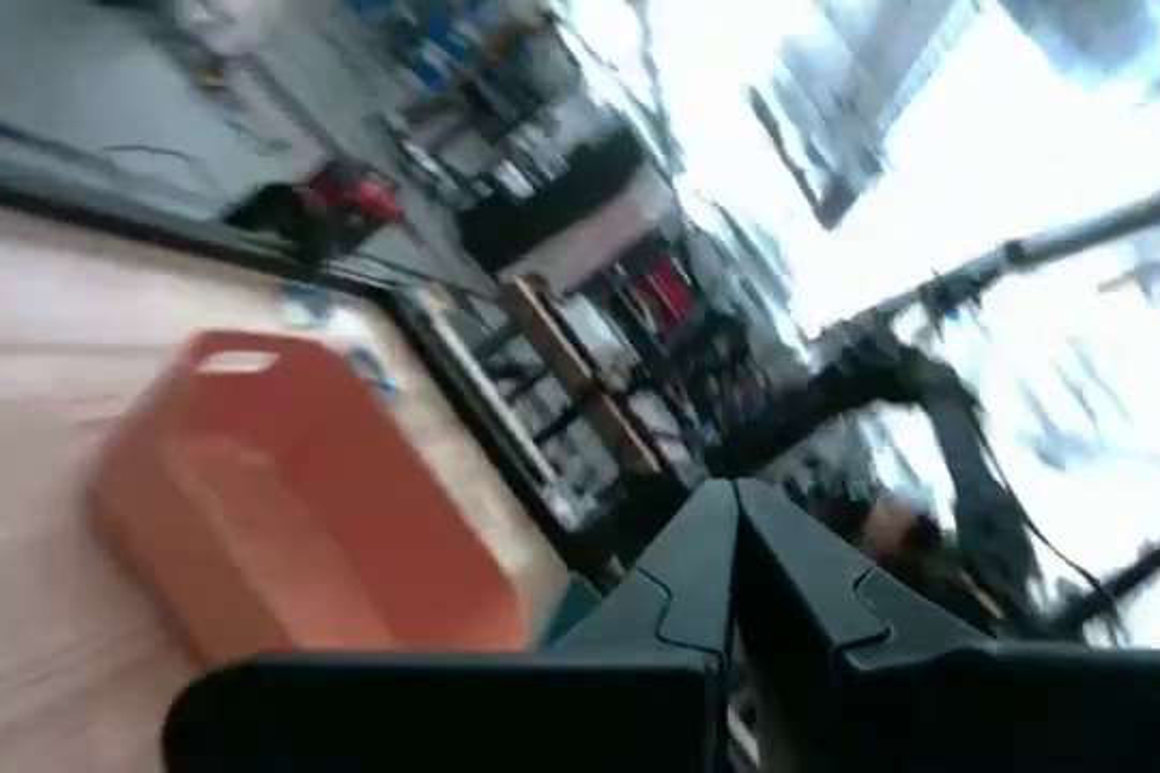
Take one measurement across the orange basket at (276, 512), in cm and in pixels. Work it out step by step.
Actual size ≈ 15.1 cm
Opposite edges: (180, 618), (415, 451)
Apparent size = √((415 − 180)² + (618 − 451)²) = 288 px
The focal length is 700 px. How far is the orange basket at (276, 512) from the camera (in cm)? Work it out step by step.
Distance from the camera = focal length × actual size ÷ apparent size = 700 × 15.1 ÷ 288 = 36.7 cm
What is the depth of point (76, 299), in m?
0.368
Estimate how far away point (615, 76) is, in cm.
451.7
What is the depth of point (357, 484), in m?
0.418
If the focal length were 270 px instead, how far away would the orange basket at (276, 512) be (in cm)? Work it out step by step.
Distance from the camera = focal length × actual size ÷ apparent size = 270 × 15.1 ÷ 288 = 14.2 cm
